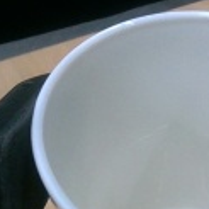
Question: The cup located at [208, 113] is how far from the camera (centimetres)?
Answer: Approximately 11 centimeters.

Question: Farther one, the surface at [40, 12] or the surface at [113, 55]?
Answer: The surface at [40, 12].

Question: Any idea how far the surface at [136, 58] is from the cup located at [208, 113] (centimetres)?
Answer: Approximately 3 centimeters.

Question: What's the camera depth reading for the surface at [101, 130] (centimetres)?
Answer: Approximately 10 centimeters.

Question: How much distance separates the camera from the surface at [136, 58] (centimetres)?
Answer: Approximately 10 centimeters.

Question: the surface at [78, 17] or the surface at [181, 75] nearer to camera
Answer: The surface at [181, 75].

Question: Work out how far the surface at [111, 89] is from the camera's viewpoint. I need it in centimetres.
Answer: Approximately 10 centimeters.

